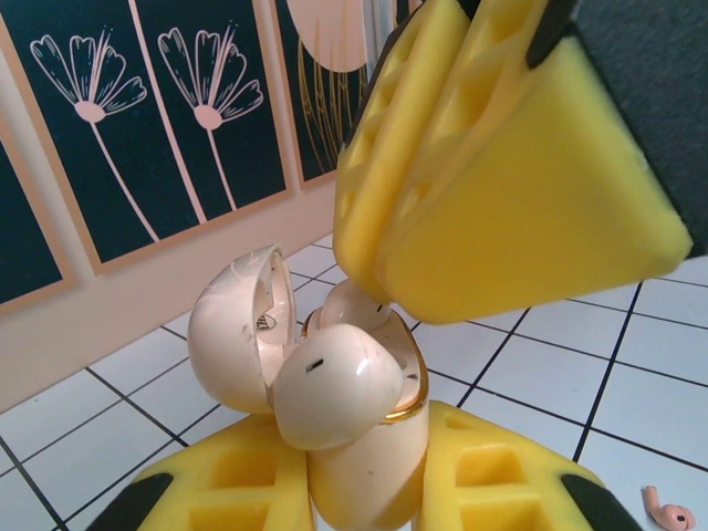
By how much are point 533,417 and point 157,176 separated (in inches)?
19.69

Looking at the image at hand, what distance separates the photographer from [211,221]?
62.1 cm

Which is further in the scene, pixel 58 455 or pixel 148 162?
pixel 148 162

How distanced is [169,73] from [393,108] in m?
0.549

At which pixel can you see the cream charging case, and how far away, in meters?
[371, 470], 0.070 meters

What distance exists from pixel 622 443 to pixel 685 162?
14.62 inches

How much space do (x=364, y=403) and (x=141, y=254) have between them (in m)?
0.555

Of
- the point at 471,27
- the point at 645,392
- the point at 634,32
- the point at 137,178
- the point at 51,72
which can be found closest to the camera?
the point at 634,32

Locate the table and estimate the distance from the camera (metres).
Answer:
[625, 469], 0.320 metres

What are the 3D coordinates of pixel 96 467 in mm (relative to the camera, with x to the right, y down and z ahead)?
(-223, 175, 379)

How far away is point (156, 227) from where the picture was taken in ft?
1.835

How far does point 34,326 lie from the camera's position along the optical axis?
1.545 feet

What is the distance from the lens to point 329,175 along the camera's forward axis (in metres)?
0.800

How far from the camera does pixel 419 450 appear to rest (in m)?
0.073

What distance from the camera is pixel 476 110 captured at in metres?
0.063

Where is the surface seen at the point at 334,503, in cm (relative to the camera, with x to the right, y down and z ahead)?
(-0.3, 4.0, 7.4)

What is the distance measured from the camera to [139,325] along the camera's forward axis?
0.563 metres

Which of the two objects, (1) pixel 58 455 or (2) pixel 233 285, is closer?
(2) pixel 233 285

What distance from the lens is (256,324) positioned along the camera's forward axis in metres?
0.078
